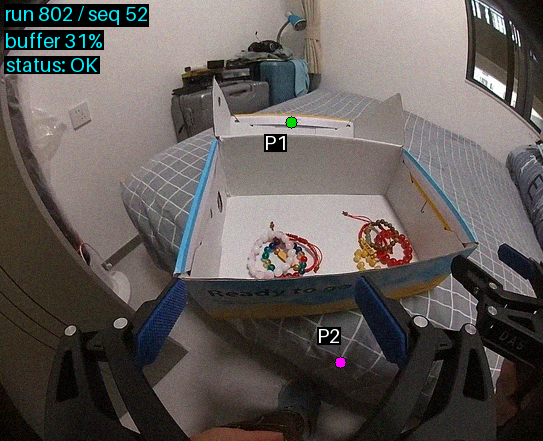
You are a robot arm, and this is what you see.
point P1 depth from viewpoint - 51.1 centimetres
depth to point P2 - 23.2 centimetres
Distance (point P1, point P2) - 54.2 centimetres
